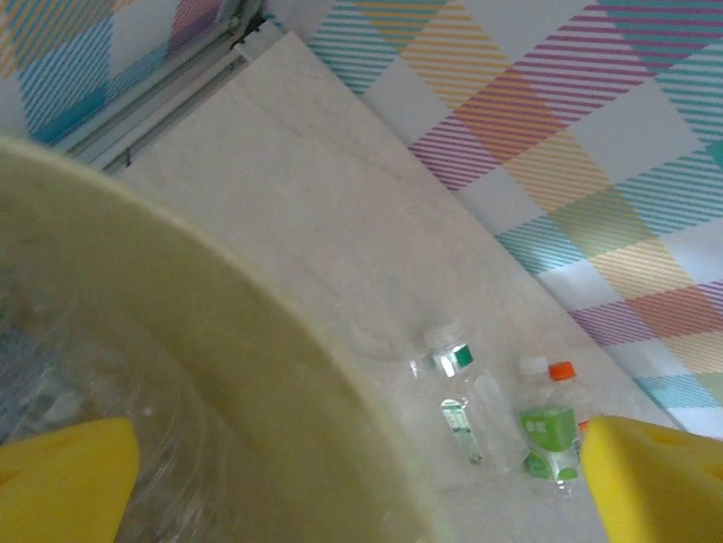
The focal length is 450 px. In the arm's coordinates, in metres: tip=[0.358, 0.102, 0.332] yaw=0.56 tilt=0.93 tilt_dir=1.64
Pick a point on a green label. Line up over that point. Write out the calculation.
Green label: pixel (453, 410)
Where the gripper would land: (144, 432)
Error right in the picture ≈ 0.293 m
Error up in the picture ≈ 0.019 m
Picture right, in the arm's axes = (cos(yaw), sin(yaw)) = (cos(0.56), sin(0.56)) = (0.847, 0.531)
Picture up, in the arm's axes = (-sin(yaw), cos(yaw)) = (-0.531, 0.847)
Move = error right * picture right + error up * picture up = 0.293 * (0.847, 0.531) + 0.019 * (-0.531, 0.847) = (0.238, 0.172) m
New position = tip + move = (0.358, 0.102) + (0.238, 0.172) = (0.596, 0.274) m
Distance to move = sqrt(0.238^2 + 0.172^2) = 0.294 m
Already lined up (within 0.02 m)? 0.294 >= 0.02, so no
